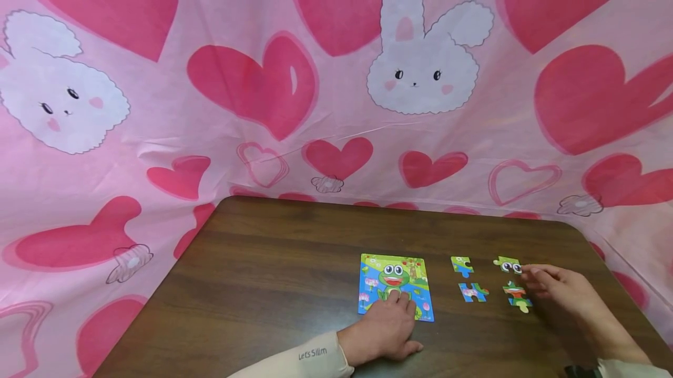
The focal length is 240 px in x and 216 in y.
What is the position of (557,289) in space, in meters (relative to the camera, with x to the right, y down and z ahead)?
(0.380, 0.195, 0.421)

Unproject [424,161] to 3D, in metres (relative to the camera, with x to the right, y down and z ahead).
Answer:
(0.198, -0.067, 0.551)

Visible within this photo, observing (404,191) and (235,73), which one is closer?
(235,73)

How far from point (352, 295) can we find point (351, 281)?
34 millimetres

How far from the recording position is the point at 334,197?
0.704m

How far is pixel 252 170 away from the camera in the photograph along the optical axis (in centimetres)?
65.4

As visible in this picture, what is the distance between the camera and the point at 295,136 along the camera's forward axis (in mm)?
516

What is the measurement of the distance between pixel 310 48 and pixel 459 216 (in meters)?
0.592

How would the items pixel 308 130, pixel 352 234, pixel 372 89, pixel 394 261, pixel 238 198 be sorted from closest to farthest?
1. pixel 372 89
2. pixel 308 130
3. pixel 394 261
4. pixel 352 234
5. pixel 238 198

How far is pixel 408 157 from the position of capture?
54.5cm

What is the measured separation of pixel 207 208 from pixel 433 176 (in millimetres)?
615

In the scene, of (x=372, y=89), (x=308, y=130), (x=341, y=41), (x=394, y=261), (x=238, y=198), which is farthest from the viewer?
(x=238, y=198)

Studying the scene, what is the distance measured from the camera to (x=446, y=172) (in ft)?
1.901

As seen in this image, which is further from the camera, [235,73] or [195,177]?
[195,177]

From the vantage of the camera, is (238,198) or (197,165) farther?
(238,198)

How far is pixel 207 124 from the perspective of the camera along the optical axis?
488mm

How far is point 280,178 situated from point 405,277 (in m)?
0.405

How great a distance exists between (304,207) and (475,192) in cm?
46.8

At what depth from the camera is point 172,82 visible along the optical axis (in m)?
0.397

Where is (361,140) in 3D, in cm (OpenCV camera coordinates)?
(5.2, -11.2, 52.2)

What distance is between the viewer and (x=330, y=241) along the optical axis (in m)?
0.625

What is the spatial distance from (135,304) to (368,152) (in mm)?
589

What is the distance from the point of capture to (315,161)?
576mm
